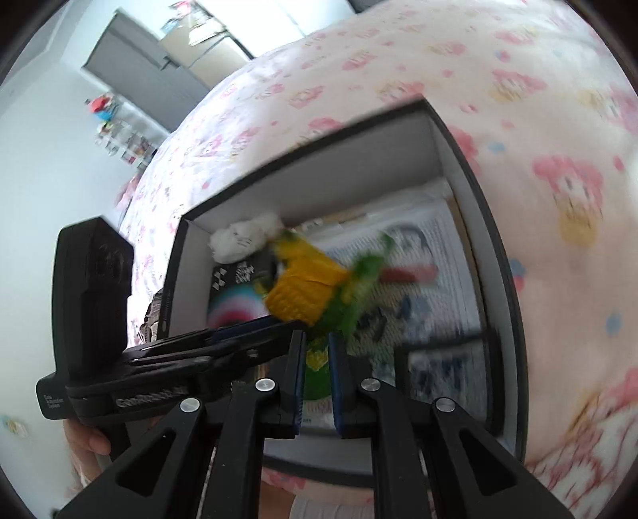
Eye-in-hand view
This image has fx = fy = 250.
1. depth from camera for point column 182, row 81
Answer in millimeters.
1605 millimeters
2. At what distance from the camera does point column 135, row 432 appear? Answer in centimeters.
9.6 centimeters
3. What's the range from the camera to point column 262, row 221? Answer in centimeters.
27.4 centimeters
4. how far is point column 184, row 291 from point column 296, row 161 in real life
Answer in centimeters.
19.2 centimeters
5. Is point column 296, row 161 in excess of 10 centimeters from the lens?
yes
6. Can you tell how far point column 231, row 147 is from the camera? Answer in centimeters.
48.0 centimeters
